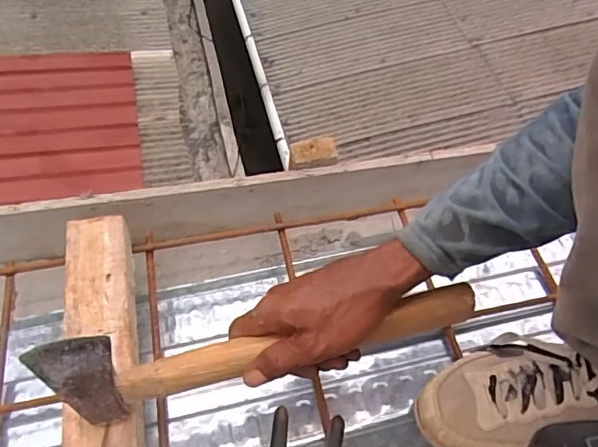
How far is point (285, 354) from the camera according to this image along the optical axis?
1.333 feet

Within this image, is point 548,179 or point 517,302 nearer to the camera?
point 548,179

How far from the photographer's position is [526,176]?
389 millimetres

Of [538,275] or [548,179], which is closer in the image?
[548,179]

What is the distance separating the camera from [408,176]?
669mm

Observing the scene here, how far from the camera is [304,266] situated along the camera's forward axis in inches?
26.51

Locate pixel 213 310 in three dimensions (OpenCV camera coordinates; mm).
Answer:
(-102, 104, 642)

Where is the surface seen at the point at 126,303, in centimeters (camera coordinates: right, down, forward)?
(-16.6, 7.8, 52.0)

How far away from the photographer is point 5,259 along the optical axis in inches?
26.01

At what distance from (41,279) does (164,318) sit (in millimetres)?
163

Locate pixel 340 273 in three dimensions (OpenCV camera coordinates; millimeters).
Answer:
(32, 38, 414)

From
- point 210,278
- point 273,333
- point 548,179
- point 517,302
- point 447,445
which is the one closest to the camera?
point 548,179

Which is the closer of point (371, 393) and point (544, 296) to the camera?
point (371, 393)

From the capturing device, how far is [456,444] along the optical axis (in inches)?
18.33

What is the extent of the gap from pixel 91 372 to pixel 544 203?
13.70 inches

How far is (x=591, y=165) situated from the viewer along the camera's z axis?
23.2 centimetres

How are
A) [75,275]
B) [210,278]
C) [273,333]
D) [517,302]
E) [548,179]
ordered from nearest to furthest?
[548,179], [273,333], [75,275], [517,302], [210,278]

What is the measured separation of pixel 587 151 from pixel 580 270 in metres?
0.12

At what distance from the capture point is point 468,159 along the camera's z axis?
66.9 cm

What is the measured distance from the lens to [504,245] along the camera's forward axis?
0.41 metres

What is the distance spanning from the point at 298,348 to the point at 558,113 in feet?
0.84

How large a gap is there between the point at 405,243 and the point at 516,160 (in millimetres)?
101

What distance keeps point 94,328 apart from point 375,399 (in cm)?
27.8
